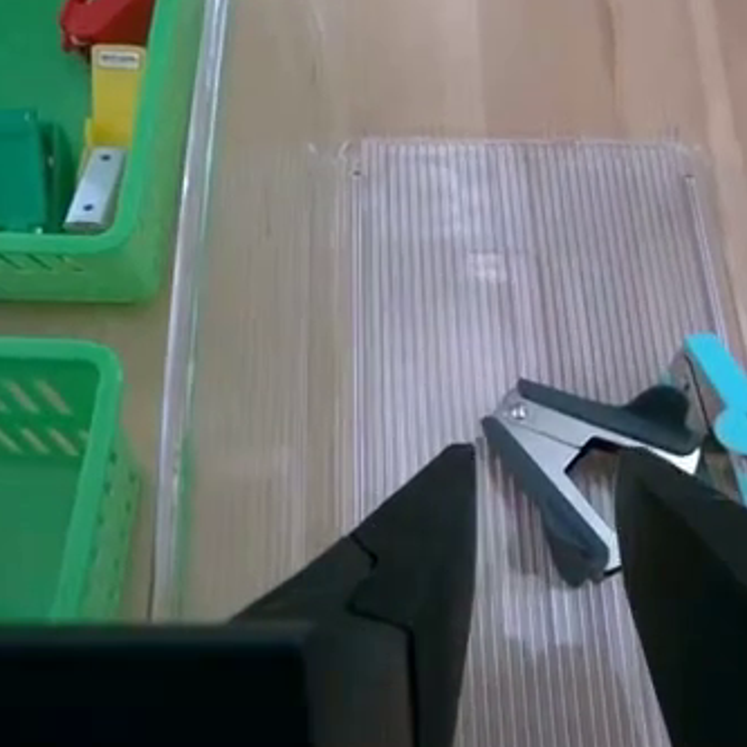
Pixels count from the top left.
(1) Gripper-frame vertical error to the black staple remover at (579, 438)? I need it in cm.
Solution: down 3.5cm
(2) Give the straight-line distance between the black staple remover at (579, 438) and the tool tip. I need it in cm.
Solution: 9.1cm
